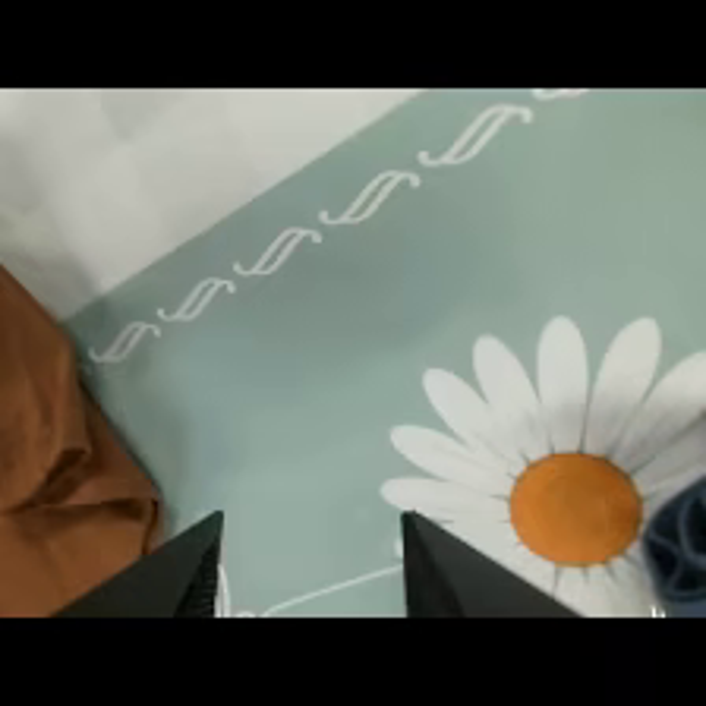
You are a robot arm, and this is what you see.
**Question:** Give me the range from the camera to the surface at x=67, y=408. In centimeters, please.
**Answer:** Around 28.0 centimetres.

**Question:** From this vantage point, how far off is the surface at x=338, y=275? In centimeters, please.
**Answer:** Around 24.3 centimetres.

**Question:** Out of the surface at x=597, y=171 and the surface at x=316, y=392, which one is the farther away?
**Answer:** The surface at x=316, y=392.

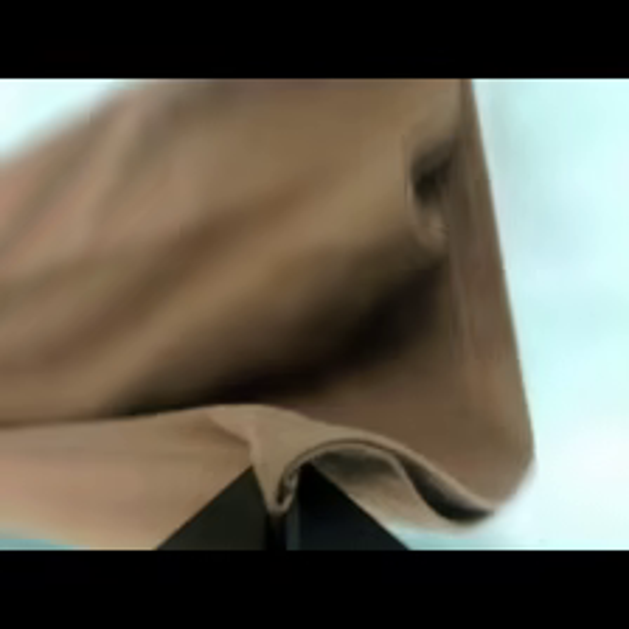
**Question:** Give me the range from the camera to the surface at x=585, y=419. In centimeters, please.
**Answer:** Around 21.5 centimetres.

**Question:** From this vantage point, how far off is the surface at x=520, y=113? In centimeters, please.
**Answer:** Around 21.1 centimetres.

